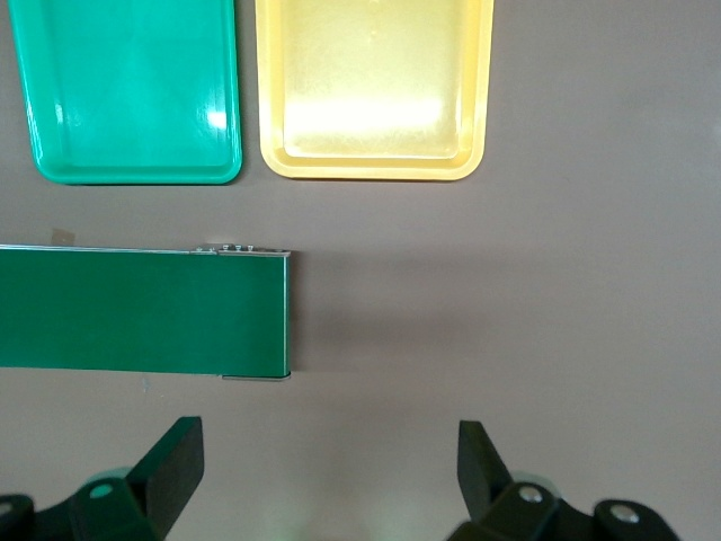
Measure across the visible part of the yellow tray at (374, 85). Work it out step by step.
Actual span ≈ 26.7 cm
Opposite edges: (259, 90), (488, 90)
Span in the image = 488 - 259 = 229 px
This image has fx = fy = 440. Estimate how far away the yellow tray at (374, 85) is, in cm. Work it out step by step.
Depth = focal length · actual span / span in the image = 440 · 26.7 / 229 = 51.3 cm
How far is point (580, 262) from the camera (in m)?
0.57
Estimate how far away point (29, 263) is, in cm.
50.4
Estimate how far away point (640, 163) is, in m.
0.54
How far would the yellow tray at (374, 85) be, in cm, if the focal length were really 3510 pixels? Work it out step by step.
Depth = focal length · actual span / span in the image = 3510 · 26.7 / 229 = 409.2 cm
